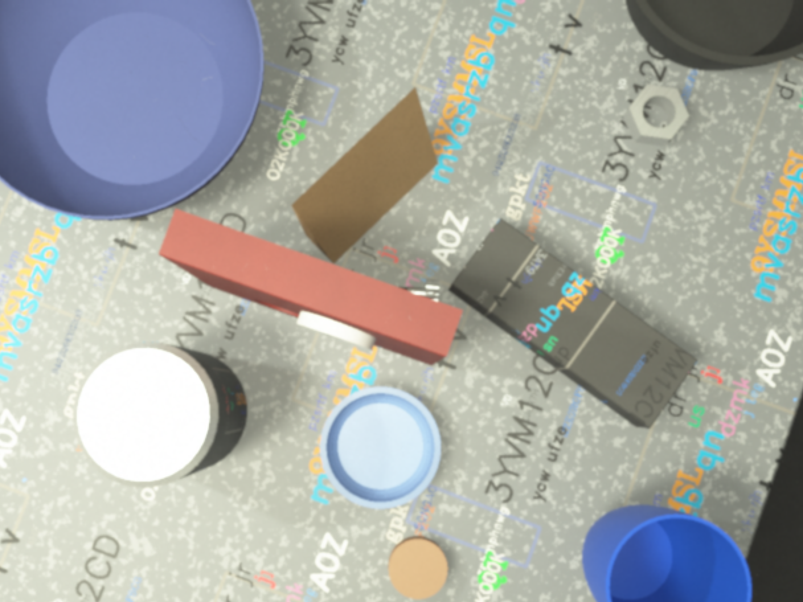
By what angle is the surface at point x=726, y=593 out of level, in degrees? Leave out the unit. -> 89
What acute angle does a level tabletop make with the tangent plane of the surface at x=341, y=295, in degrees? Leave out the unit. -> 0
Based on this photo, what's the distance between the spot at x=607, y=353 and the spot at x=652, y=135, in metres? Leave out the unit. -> 0.140
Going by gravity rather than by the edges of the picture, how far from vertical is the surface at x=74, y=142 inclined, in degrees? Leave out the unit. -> 90
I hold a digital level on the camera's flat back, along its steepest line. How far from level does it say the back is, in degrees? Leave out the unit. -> 6
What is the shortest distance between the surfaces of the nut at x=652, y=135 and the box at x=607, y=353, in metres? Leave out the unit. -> 0.096
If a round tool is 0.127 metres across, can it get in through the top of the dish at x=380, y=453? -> No.
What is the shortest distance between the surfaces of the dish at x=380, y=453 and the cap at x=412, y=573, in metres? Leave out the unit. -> 0.022
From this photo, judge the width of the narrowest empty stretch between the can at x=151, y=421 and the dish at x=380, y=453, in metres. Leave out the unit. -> 0.048
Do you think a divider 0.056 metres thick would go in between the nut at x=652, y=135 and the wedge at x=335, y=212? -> Yes.
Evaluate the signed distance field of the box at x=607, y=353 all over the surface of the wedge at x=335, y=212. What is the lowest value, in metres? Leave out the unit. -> 0.054
